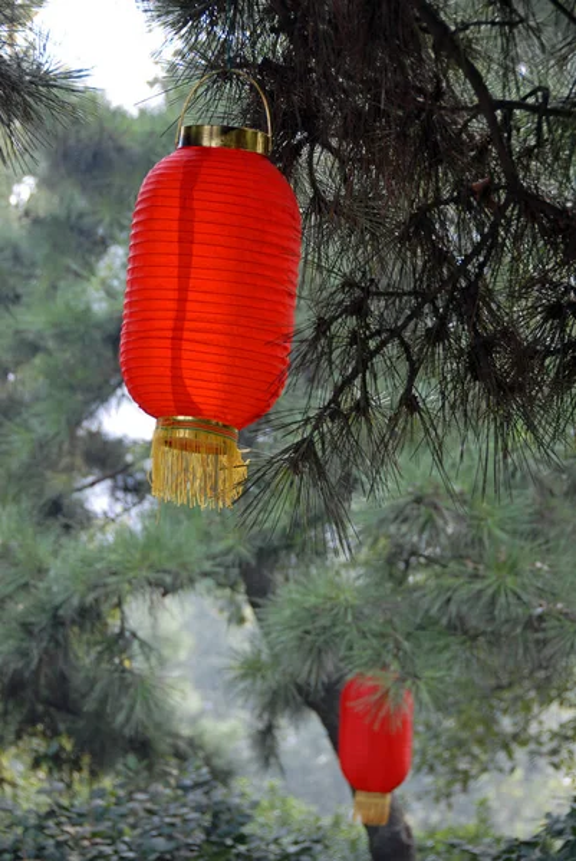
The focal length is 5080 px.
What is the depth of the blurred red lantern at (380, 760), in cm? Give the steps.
Opposite edges: (377, 679), (372, 826)
True size ≈ 30.6 cm
Size in pixels = √((377 − 372)² + (826 − 679)²) = 147 px
Depth = focal length × true size ÷ size in pixels = 5080 × 30.6 ÷ 147 = 1057.5 cm
